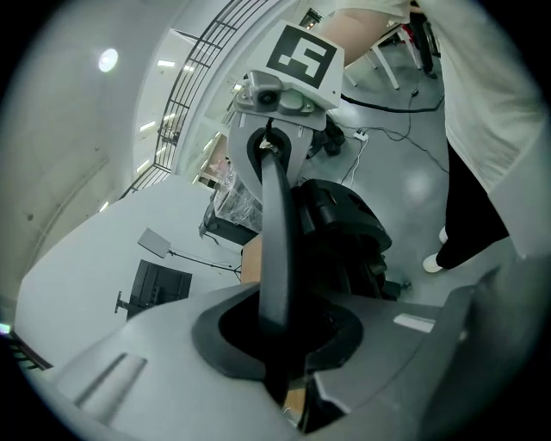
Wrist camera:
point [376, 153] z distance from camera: 109 cm
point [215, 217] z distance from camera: 155 cm
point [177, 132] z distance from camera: 350 cm
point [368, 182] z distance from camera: 111 cm
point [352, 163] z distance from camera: 131 cm
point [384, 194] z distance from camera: 96 cm
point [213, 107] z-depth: 308 cm
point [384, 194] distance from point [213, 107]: 484 cm
